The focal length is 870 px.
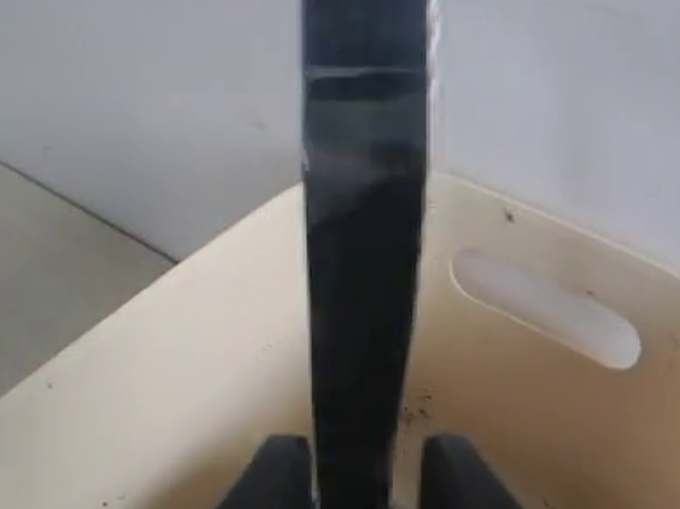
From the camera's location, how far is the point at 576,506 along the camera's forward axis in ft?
1.18

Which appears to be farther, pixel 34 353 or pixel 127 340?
pixel 34 353

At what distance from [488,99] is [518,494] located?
0.582ft

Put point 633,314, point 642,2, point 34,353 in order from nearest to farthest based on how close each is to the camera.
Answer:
point 642,2, point 633,314, point 34,353

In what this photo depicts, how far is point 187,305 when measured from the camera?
0.943 ft

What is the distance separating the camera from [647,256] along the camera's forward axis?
0.29 metres

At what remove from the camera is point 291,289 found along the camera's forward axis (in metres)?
0.33

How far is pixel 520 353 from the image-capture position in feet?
1.11

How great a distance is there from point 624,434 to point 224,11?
0.23m

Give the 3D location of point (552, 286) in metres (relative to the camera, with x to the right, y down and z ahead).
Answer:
(0.077, 0.012, 0.315)

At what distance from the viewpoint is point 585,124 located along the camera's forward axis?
0.902 feet

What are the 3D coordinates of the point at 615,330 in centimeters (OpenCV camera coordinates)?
(9.8, 2.7, 30.7)

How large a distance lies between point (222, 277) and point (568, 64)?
0.13m

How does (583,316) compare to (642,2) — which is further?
(583,316)

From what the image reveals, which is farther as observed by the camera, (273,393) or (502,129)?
(273,393)

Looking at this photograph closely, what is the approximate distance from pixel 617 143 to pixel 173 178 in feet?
0.81

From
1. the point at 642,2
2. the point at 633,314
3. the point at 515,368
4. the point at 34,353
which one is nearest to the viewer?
the point at 642,2

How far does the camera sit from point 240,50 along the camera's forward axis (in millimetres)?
362

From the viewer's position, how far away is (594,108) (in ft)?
0.89

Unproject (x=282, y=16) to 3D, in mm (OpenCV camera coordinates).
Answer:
(-22, -91, 335)

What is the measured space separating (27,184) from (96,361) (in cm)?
32.3

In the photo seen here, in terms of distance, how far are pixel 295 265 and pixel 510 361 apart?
0.10 m

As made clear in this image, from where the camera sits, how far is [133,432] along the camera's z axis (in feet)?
0.94
